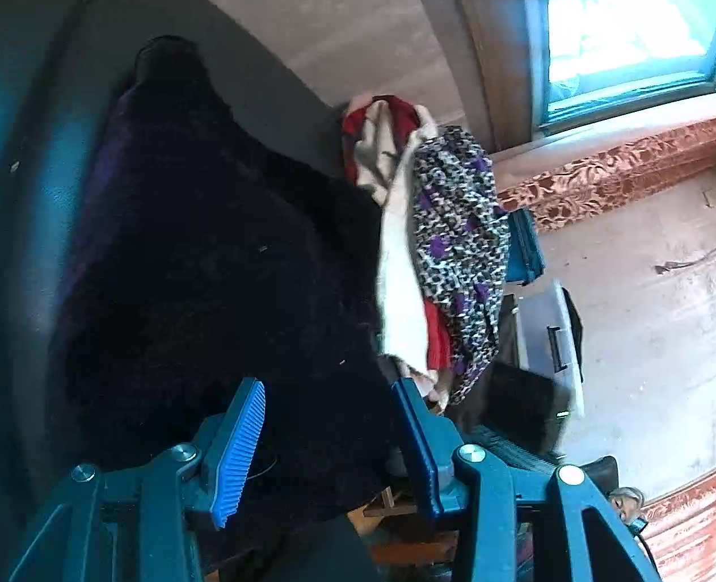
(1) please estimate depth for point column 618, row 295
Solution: 136.5cm
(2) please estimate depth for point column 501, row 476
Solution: 6.4cm
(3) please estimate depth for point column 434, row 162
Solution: 49.4cm
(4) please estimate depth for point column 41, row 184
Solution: 11.8cm
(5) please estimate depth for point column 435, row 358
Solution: 54.1cm
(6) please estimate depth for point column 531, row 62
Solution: 56.3cm
